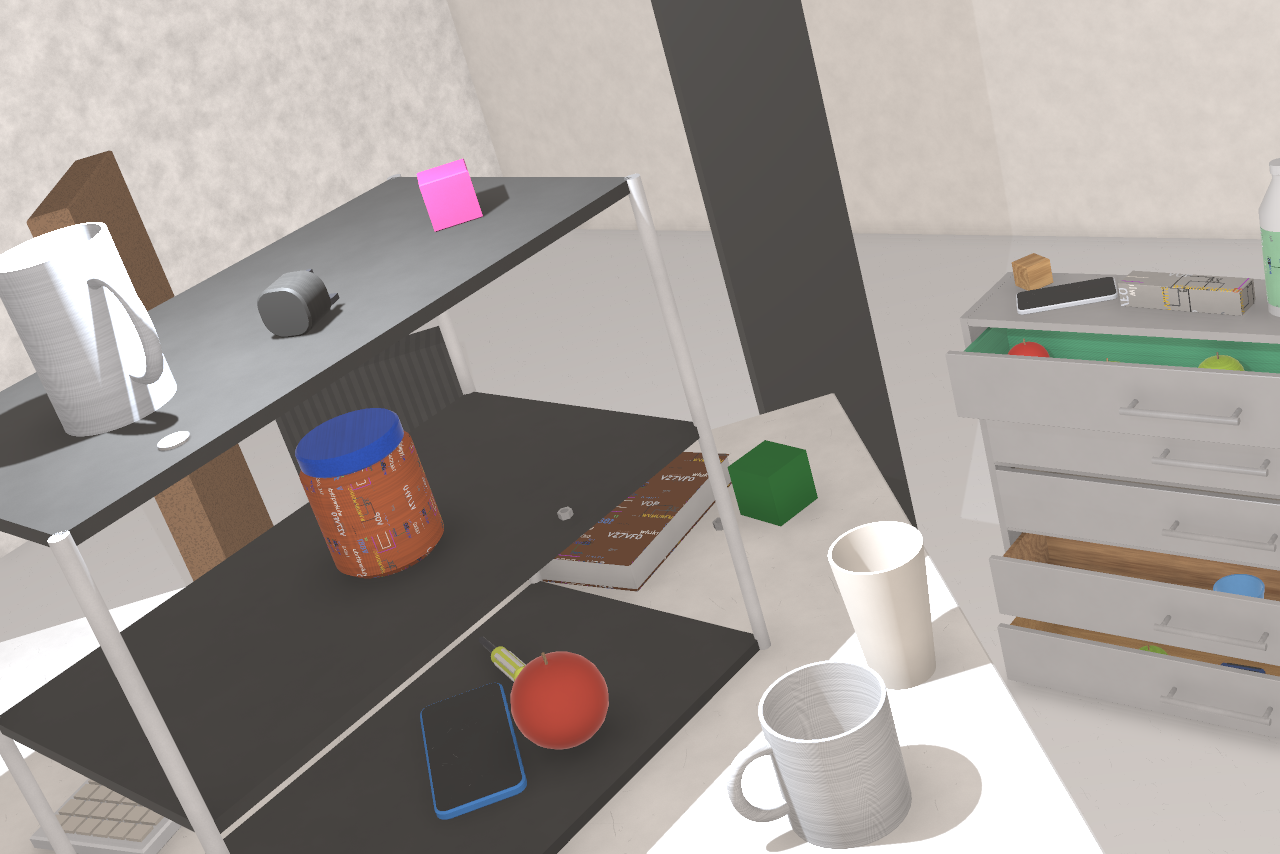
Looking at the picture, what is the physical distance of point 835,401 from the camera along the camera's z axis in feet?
5.403

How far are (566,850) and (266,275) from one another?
1.546ft

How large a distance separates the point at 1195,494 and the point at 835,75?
2417 millimetres

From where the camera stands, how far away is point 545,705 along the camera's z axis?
1.183 metres

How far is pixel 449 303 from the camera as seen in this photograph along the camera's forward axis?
100.0 centimetres

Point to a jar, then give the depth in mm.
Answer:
(369, 493), 1083 mm

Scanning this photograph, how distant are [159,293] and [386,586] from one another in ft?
7.941

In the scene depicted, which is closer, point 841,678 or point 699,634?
point 841,678

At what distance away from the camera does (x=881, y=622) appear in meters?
1.158

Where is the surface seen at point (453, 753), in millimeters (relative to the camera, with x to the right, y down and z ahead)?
(-148, 260, 1242)

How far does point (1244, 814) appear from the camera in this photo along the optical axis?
2.258 m

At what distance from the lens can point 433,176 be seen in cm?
111.7

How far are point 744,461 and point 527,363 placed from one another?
3.055m

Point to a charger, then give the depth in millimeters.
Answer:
(295, 303), 986 millimeters

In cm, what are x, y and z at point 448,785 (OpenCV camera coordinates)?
(-14.8, 27.7, 120.7)

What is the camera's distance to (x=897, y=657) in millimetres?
1174

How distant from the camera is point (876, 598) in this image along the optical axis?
1146mm

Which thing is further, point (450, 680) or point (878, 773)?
point (450, 680)

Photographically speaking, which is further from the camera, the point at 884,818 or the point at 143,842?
the point at 143,842
